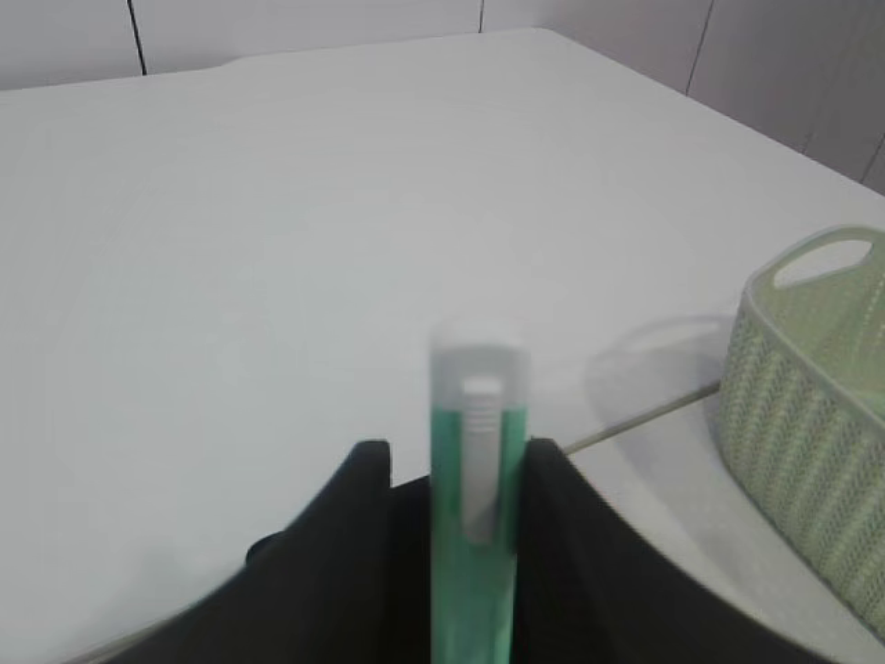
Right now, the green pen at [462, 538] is 0.9 cm from the gripper tips.
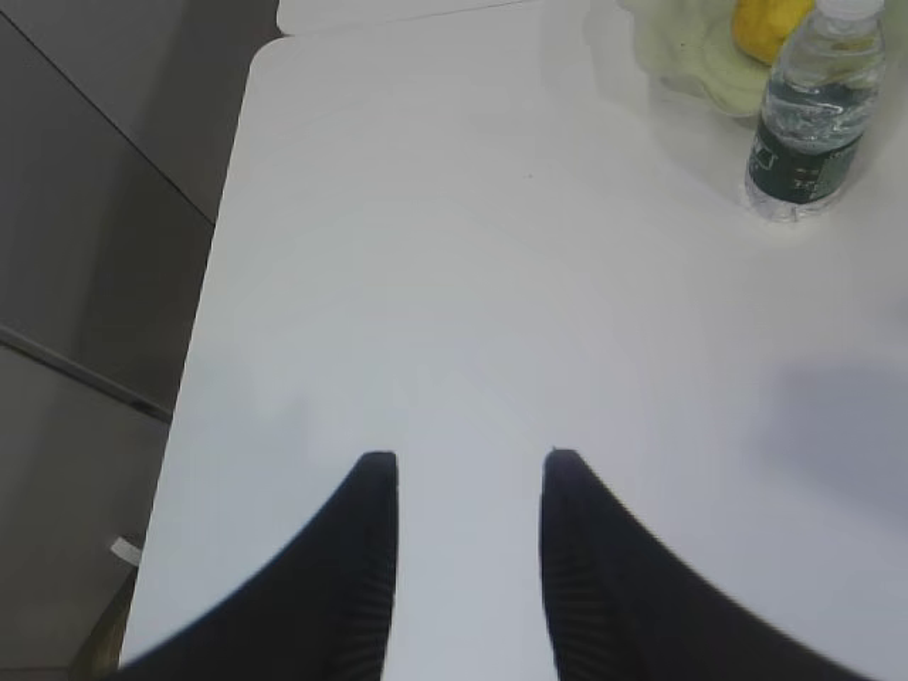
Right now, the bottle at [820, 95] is 36.2 cm from the gripper tips.
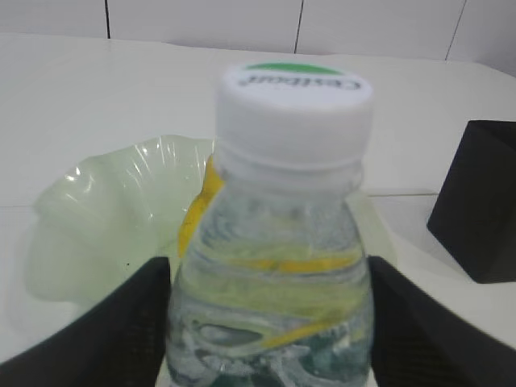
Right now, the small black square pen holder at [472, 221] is 24.2 cm from the gripper tips.
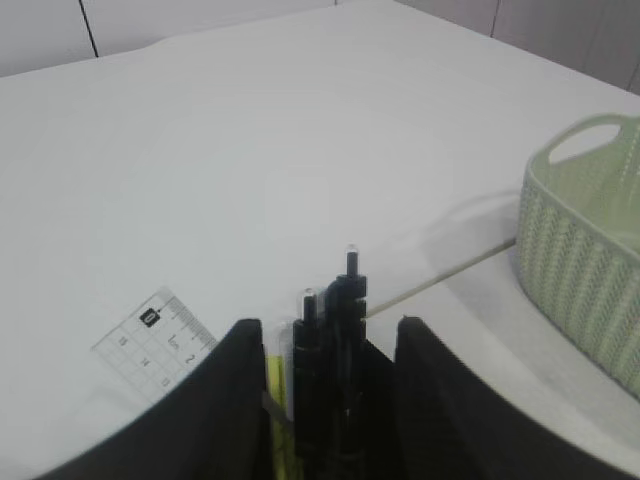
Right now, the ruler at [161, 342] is 6.8 cm from the gripper tips.
